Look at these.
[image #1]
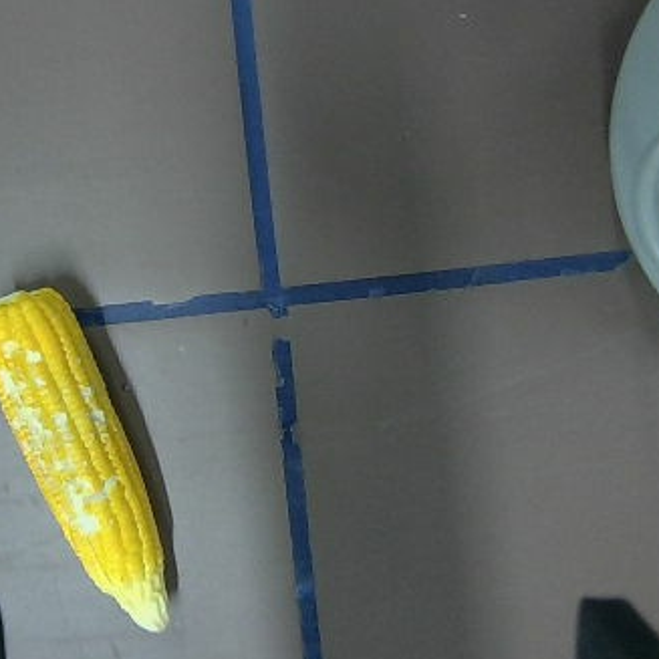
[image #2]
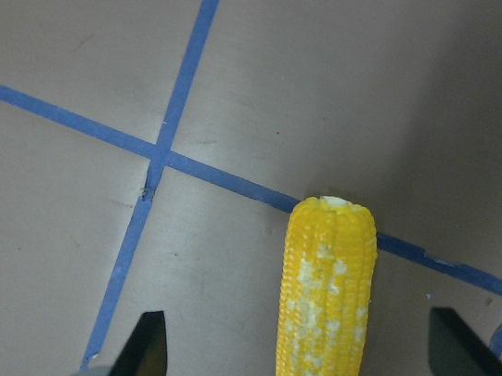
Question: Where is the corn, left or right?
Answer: right

